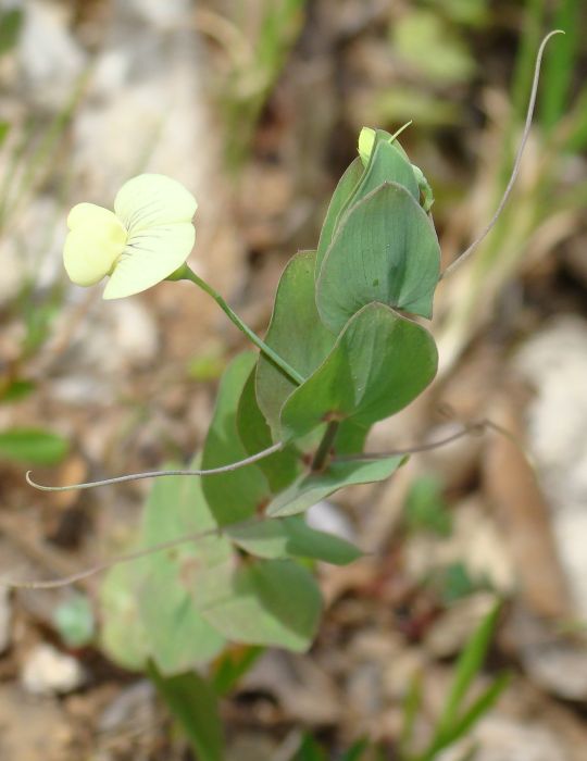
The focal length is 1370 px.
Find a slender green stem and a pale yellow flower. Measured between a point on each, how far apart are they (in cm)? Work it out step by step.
Slender green stem: pixel (241, 325), depth ≈ 15.7 cm
Pale yellow flower: pixel (132, 236), depth ≈ 15.7 cm
Offset across the image ≈ 1.6 cm
Depth offset = 15.7 - 15.7 = 0.0 cm
Distance = sqrt(offset across the image^2 + depth offset^2) = sqrt(1.6^2 + 0.0^2) = 1.6 cm
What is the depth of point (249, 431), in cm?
17.7
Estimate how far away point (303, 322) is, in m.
0.168
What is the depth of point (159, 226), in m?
0.155
